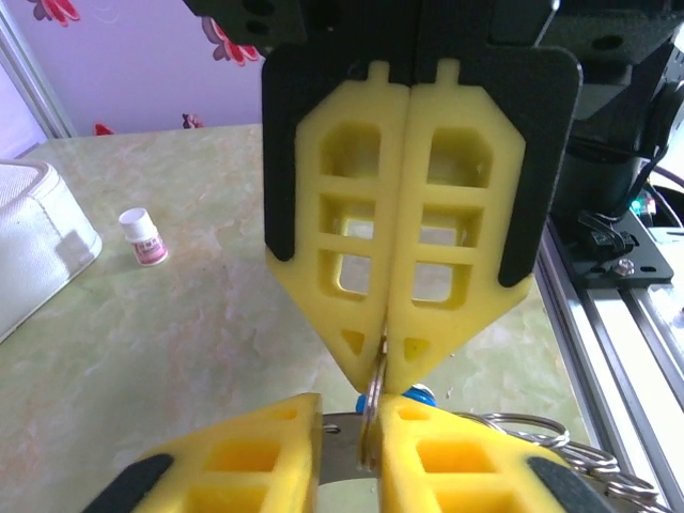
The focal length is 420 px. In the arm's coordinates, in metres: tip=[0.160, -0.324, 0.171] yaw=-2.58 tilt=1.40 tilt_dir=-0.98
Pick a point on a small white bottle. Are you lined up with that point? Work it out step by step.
Small white bottle: pixel (141, 232)
Going straight down, the gripper lands at: (346, 387)
Gap right in the image ≈ -0.208 m
Gap up in the image ≈ 0.249 m
Image right, in the arm's axes = (cos(yaw), sin(yaw)) = (cos(-2.58), sin(-2.58)) = (-0.846, -0.533)
Image up, in the arm's axes = (-sin(yaw), cos(yaw)) = (0.533, -0.846)
Move = gap right × image right + gap up × image up = -0.208 × (-0.846, -0.533) + 0.249 × (0.533, -0.846) = (0.309, -0.100) m
New position = tip + move = (0.160, -0.324) + (0.309, -0.100) = (0.469, -0.424) m
Length of the move = √(0.309² + (-0.100)²) = 0.325 m
Lined up (within 0.02 m)? 0.325 ≥ 0.02, so no
